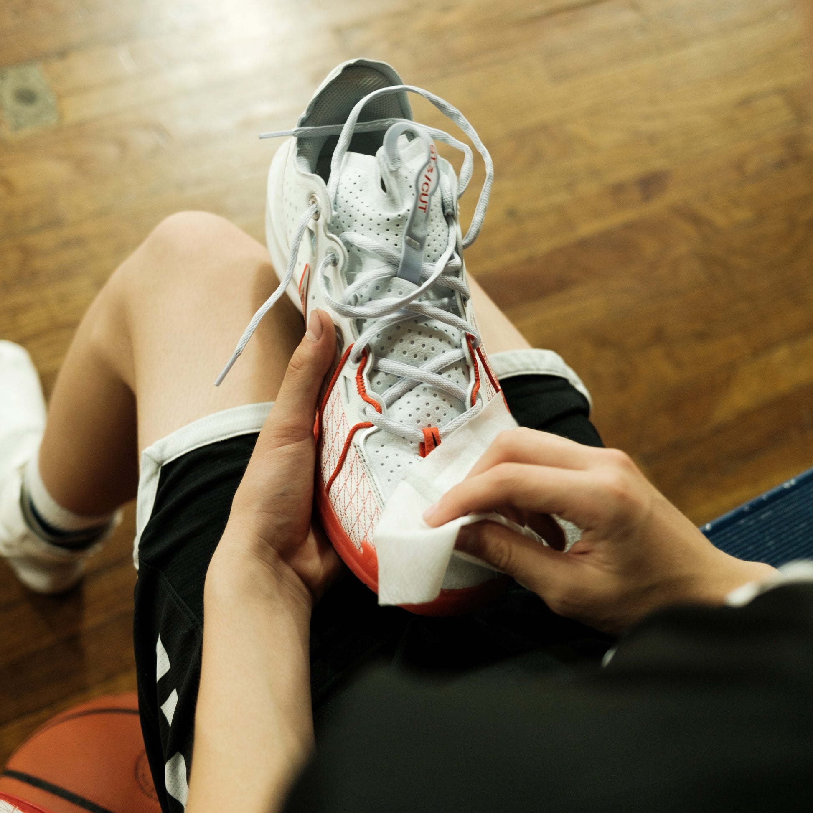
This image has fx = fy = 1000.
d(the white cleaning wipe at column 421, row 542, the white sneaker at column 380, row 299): 5.4 in
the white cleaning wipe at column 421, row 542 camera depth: 16.1 in
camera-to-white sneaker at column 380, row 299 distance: 19.4 in
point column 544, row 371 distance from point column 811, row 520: 6.8 in
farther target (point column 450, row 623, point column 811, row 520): point column 811, row 520
